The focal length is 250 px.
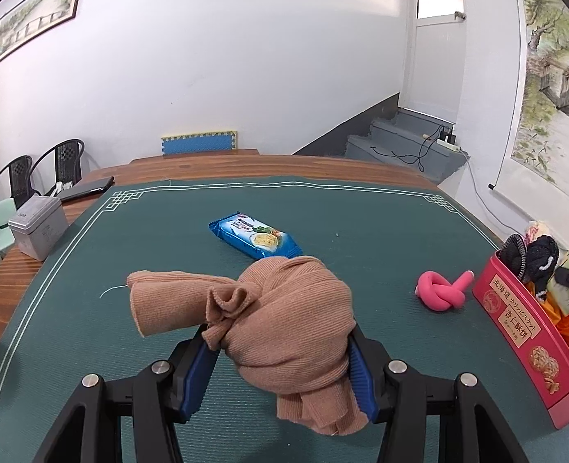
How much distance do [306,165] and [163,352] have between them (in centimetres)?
52.0

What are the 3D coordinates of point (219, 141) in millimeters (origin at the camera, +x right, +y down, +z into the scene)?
(-491, -692, 1792)

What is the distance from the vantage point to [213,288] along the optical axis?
8.6 centimetres

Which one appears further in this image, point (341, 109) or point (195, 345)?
point (341, 109)

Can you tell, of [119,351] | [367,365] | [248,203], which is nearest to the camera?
[367,365]

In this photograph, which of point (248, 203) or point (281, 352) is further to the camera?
point (248, 203)

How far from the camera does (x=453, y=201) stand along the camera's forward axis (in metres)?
0.525

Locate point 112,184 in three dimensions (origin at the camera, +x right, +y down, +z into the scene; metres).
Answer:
(-0.386, -0.113, 0.466)

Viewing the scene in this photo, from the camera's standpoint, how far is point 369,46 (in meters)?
1.588

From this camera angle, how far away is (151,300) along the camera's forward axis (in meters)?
0.080

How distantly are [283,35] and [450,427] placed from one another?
2071mm

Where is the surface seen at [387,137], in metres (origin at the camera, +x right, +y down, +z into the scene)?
(0.818, -0.761, 1.806)

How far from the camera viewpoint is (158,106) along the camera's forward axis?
155.4 centimetres

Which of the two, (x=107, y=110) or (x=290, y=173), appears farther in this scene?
(x=107, y=110)

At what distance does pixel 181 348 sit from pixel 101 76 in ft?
7.147

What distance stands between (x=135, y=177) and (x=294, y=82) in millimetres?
1626

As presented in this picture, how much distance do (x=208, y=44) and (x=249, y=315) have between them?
1.969 meters

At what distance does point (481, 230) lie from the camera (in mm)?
412

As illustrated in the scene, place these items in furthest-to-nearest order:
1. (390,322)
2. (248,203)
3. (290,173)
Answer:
(290,173) > (248,203) > (390,322)

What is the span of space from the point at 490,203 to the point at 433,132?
0.708m

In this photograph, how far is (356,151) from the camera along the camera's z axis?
1904mm

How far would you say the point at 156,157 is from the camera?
5.765 ft

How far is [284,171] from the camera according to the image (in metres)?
0.546
